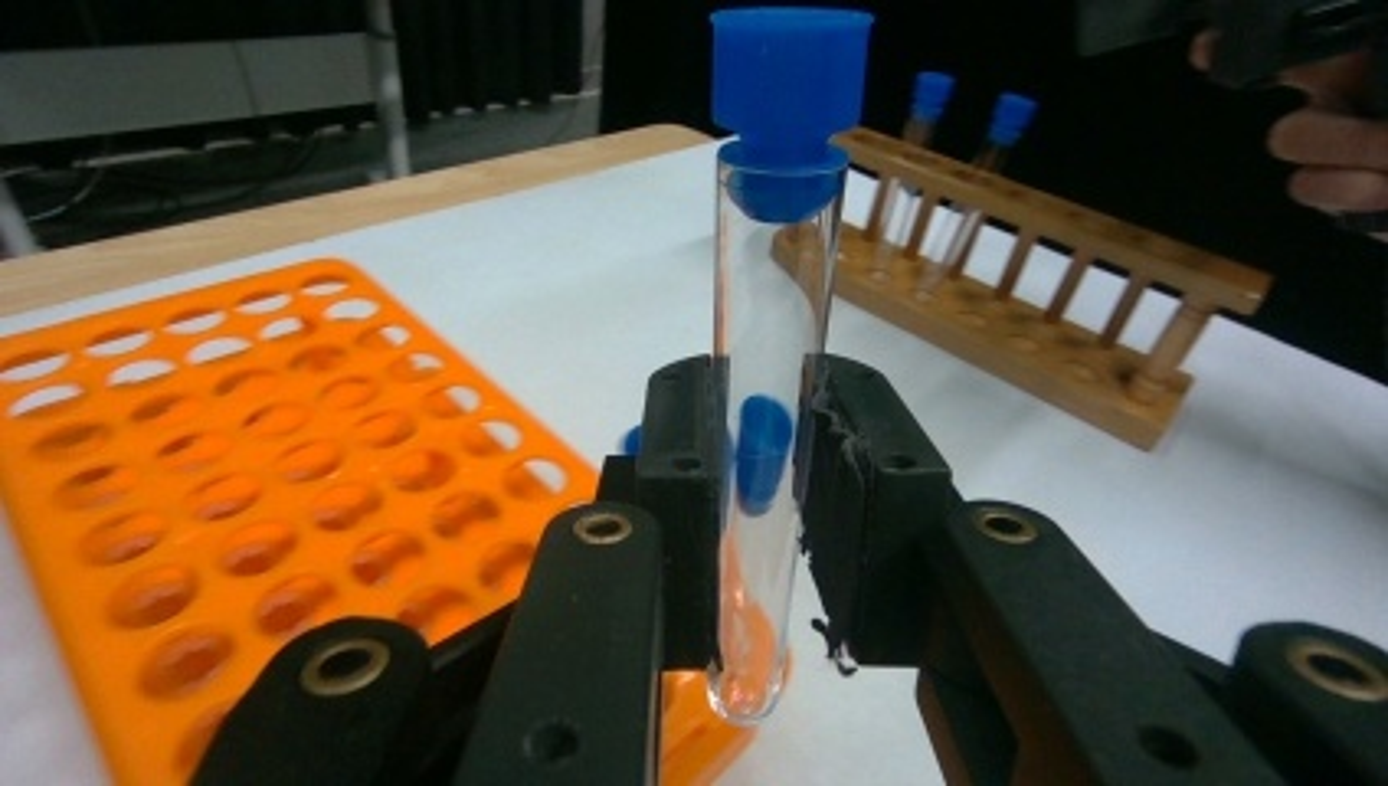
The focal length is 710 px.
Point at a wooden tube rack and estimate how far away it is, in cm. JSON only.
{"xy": [1121, 384], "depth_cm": 35.6}
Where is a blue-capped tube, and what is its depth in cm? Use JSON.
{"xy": [787, 50], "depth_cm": 6.3}
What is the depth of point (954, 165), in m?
0.371
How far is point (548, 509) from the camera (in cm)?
19.9
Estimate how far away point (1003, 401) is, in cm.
35.7
